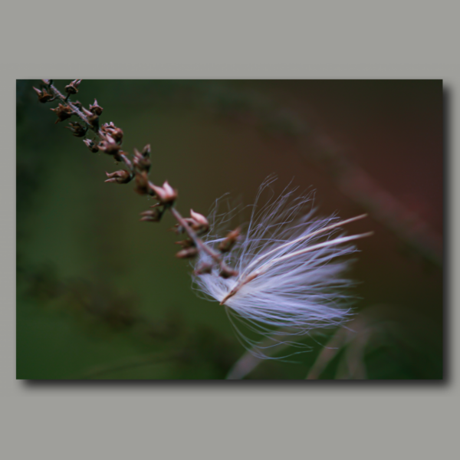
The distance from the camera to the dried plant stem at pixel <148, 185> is 9 cm.
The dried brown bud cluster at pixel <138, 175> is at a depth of 9 cm.
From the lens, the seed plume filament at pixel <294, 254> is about 10 cm away.
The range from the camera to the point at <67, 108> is 10 cm.
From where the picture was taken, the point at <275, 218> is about 14 cm away.
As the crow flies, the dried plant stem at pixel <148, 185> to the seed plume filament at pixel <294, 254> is 3 cm.
